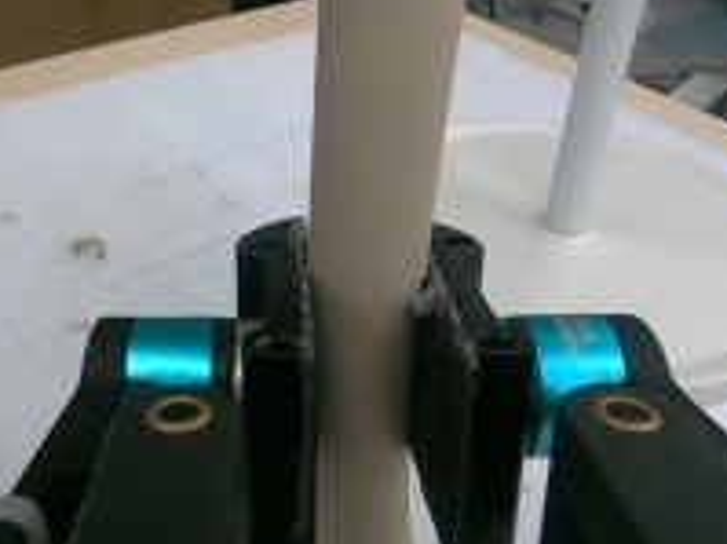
more distant: the spot at pixel (217, 104) or the spot at pixel (473, 516): the spot at pixel (217, 104)
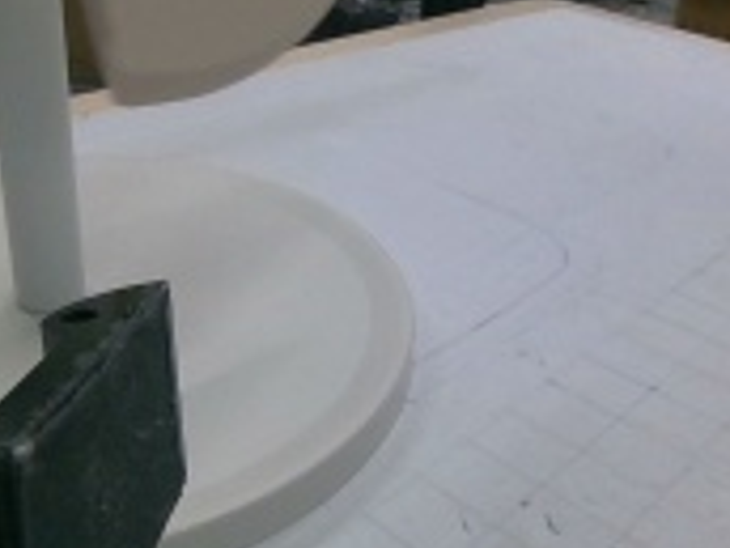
more distant: the spot at pixel (74, 477) or the spot at pixel (2, 346): the spot at pixel (2, 346)
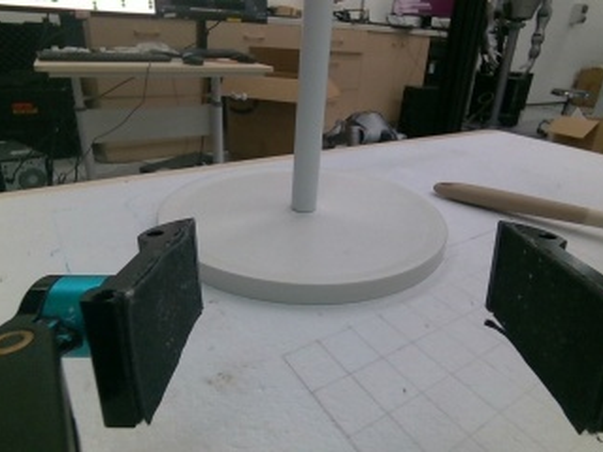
more distant: the spot at pixel (68, 274) or the spot at pixel (151, 125): the spot at pixel (151, 125)
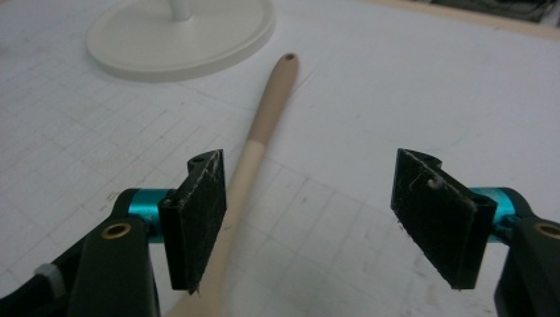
more distant: the spot at pixel (346, 73) or the spot at pixel (186, 281): the spot at pixel (346, 73)
